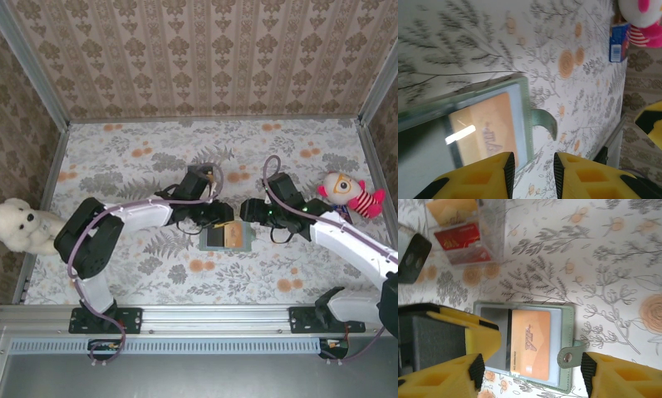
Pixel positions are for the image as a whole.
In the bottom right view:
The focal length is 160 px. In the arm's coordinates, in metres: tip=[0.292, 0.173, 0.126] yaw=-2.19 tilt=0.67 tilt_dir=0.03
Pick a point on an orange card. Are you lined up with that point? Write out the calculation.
Orange card: at (531, 344)
Where the gripper would land if lowered straight down: (572, 334)
Gap right in the picture: about -0.053 m
Gap up in the picture: about -0.014 m
Picture right, in the arm's axes = (cos(yaw), sin(yaw)) = (cos(-2.19), sin(-2.19)) = (-0.580, -0.814)
Picture up, in the arm's axes = (-sin(yaw), cos(yaw)) = (0.814, -0.580)
Move = gap right * picture right + gap up * picture up = -0.053 * (-0.580, -0.814) + (-0.014) * (0.814, -0.580) = (0.019, 0.051) m
New position = tip + move = (0.292, 0.173) + (0.019, 0.051) = (0.311, 0.224) m
Distance to move = sqrt(0.019^2 + 0.051^2) = 0.054 m
Lined up (within 0.02 m)? 0.054 >= 0.02, so no
